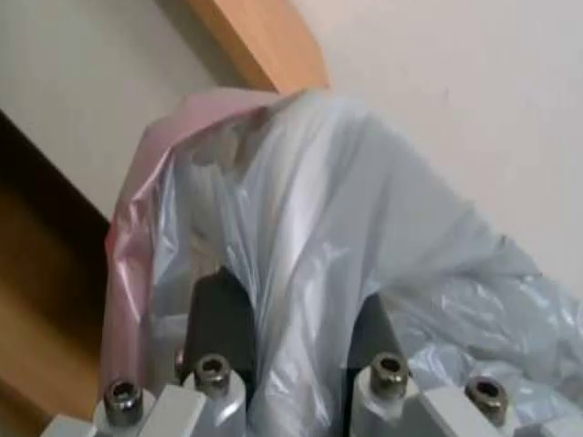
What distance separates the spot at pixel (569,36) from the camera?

65.9 centimeters.

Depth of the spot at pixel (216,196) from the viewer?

11.9 centimeters.

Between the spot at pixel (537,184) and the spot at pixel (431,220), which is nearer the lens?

The spot at pixel (431,220).

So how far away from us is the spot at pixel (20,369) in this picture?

45.2 centimeters.

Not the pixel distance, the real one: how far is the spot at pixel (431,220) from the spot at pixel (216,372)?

7.6 centimeters.

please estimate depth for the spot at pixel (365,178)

12.1 centimeters.

